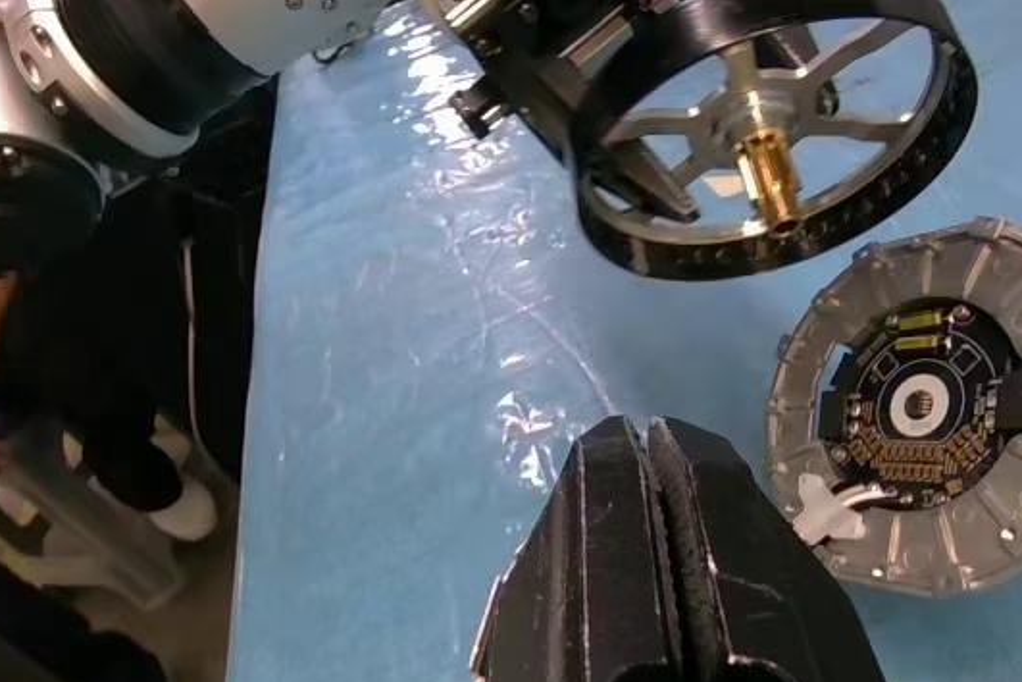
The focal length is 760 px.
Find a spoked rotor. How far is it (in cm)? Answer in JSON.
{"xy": [641, 214], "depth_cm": 18.5}
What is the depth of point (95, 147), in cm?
26.6
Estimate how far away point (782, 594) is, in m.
0.066
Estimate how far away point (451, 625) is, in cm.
25.6
